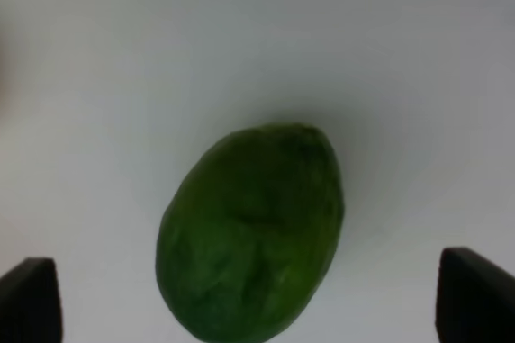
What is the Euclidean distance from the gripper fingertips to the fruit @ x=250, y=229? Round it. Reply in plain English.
Distance from the fingertips to the fruit @ x=250, y=229: 4cm.
